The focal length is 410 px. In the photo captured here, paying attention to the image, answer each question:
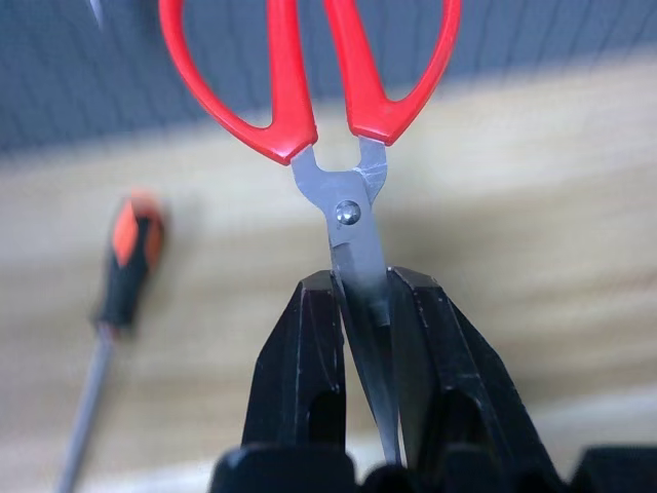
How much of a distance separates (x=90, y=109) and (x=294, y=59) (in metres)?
0.26

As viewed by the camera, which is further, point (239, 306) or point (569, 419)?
point (239, 306)

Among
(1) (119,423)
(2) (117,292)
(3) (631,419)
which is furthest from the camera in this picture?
(2) (117,292)

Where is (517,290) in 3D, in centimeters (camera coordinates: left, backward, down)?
(-9.6, -20.5, 2.0)

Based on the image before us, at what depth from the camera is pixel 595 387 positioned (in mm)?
178

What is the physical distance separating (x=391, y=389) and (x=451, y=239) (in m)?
0.14

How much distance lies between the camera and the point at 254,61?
281 millimetres

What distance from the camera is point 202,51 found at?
0.27m

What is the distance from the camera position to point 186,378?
0.666 ft

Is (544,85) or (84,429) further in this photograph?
(544,85)

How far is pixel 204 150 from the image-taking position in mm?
297

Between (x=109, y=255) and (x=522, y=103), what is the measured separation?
29.4cm

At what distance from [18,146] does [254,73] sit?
20.1 cm

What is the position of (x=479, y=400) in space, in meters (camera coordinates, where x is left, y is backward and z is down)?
(-0.024, -0.063, 0.023)

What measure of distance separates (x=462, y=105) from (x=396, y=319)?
0.24 metres

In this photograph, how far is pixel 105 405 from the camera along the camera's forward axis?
0.664 feet

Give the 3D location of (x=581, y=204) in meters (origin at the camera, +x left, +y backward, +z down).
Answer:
(-0.145, -0.230, -0.026)

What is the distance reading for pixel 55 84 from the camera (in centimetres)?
28.1

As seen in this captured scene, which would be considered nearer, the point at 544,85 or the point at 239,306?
the point at 239,306

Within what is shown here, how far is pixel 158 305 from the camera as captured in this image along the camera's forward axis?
8.98 inches

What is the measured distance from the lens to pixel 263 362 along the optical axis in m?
0.07

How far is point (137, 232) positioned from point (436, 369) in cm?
21.0

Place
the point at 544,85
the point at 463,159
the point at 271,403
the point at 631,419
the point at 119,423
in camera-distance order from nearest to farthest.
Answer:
1. the point at 271,403
2. the point at 631,419
3. the point at 119,423
4. the point at 463,159
5. the point at 544,85
